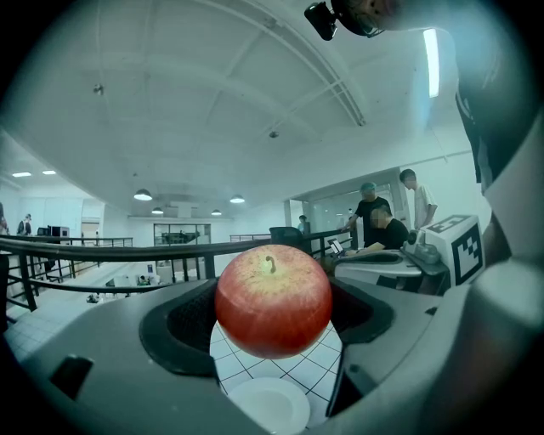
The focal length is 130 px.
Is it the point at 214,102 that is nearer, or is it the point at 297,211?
the point at 214,102

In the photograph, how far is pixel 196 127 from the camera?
7.814 feet

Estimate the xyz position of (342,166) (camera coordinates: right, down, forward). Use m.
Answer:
(1.762, -1.245, 2.875)

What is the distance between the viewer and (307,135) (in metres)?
3.050

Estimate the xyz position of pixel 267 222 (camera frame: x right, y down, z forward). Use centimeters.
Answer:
(-18.8, 23.6, 514.6)

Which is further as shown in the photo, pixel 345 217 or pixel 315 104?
pixel 345 217

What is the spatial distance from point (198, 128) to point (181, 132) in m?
0.454

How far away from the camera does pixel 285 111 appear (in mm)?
2303

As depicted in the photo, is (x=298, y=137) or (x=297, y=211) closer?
(x=298, y=137)

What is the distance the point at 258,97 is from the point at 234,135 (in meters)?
1.255

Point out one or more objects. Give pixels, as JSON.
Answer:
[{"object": "small round white plate", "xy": [263, 407]}]

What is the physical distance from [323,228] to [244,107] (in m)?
4.554

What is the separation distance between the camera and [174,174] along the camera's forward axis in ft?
12.746

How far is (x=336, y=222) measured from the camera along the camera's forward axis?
14.362ft

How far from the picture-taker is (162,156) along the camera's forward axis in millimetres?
2892

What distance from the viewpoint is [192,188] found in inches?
197.41

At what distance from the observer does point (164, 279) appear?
4974 millimetres

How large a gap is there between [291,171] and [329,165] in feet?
4.116
